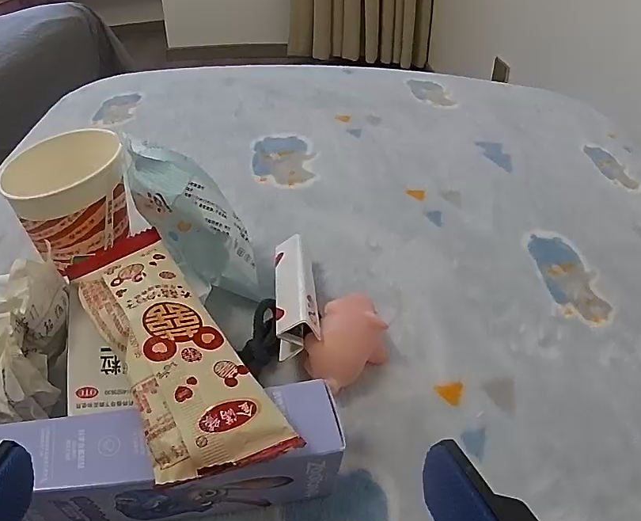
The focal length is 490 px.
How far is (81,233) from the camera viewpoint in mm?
232

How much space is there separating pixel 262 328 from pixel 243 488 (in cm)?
8.7

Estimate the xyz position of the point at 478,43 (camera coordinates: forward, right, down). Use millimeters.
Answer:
(1283, 483, -640)

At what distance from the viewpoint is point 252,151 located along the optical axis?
397 mm

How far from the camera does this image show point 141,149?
0.215m

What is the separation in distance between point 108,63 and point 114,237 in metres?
0.981

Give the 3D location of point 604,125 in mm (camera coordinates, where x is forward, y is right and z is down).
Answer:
(535, 372, -181)

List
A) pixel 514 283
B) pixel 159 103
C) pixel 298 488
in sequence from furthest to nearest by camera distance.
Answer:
pixel 159 103
pixel 514 283
pixel 298 488

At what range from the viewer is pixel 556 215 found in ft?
1.179

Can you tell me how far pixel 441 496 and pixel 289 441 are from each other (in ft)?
0.195

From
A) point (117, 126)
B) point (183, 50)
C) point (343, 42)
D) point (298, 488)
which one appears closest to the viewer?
point (298, 488)

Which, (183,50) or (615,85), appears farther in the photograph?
(183,50)

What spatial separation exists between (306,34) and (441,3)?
530 mm

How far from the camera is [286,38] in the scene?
185.2 cm

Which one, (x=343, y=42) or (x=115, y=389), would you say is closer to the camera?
(x=115, y=389)

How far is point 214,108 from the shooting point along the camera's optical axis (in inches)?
18.21

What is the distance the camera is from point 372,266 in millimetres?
295

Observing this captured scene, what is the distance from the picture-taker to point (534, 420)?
220mm

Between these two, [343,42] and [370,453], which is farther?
[343,42]

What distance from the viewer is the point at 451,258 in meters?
0.307

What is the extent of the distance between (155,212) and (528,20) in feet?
3.544

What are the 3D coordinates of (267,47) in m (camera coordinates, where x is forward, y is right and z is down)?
(1.871, -0.183, -0.884)

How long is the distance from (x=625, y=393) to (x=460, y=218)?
0.166m
